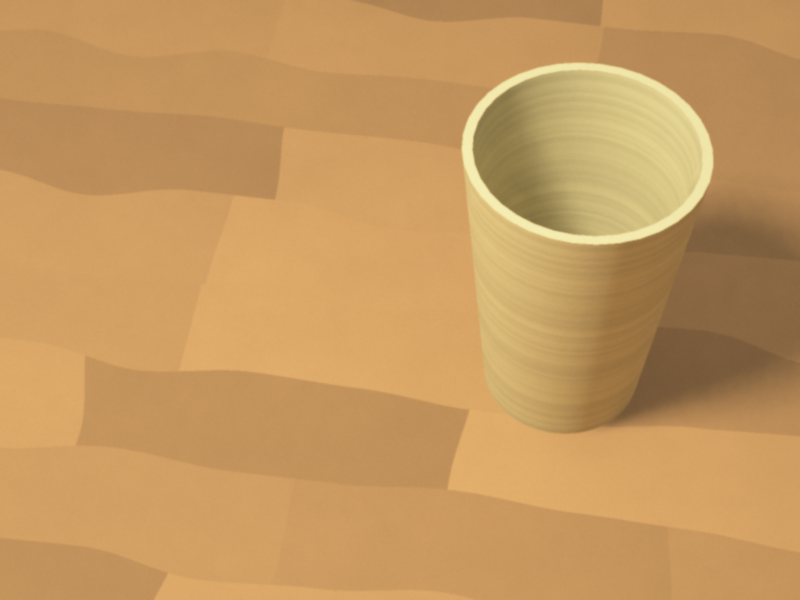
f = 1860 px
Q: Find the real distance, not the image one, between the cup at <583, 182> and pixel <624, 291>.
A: Approx. 6.4 cm
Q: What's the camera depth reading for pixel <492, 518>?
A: Approx. 59.5 cm
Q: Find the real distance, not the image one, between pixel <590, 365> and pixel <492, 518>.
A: Approx. 5.9 cm
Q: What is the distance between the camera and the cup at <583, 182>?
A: Approx. 60.1 cm
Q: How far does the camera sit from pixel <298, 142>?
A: Approx. 70.0 cm
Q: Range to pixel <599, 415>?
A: Approx. 61.0 cm
